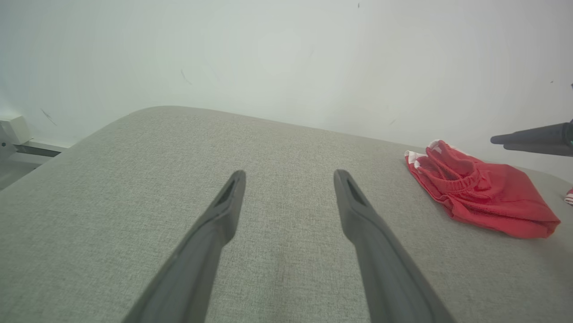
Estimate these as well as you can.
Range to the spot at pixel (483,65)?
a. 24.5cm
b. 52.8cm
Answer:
b
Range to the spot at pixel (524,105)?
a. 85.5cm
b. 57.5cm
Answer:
b
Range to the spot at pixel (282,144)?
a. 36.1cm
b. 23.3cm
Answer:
a
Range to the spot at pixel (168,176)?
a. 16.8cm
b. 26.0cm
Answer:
b
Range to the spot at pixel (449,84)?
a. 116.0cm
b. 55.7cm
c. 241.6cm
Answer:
b
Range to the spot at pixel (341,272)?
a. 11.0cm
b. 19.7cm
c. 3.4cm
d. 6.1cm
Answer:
b
